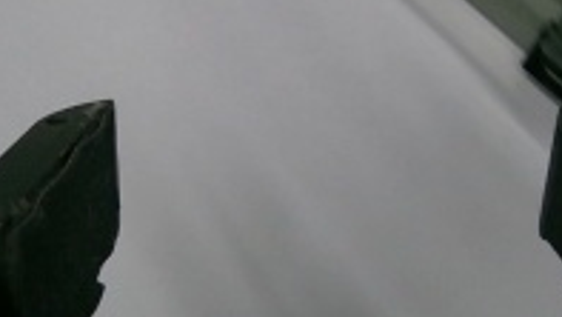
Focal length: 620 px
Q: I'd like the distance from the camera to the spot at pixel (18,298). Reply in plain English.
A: The spot at pixel (18,298) appears at a camera distance of 0.067 metres.
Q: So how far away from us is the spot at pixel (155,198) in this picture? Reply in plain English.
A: From the lens, the spot at pixel (155,198) is about 0.192 metres away.
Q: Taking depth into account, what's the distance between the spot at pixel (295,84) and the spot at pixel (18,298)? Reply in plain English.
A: distance from the spot at pixel (295,84) to the spot at pixel (18,298) is roughly 0.149 metres
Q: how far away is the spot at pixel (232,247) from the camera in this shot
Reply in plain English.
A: From the viewpoint of this photo, the spot at pixel (232,247) is 0.186 metres away.
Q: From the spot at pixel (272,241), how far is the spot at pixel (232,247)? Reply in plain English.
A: The Euclidean distance from the spot at pixel (272,241) to the spot at pixel (232,247) measures 0.012 metres.
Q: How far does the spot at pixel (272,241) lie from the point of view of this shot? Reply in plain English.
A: The z-distance from the camera to the spot at pixel (272,241) is 0.186 metres.
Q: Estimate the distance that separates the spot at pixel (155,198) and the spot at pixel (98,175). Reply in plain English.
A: The spot at pixel (155,198) and the spot at pixel (98,175) sit about 0.106 metres from each other.
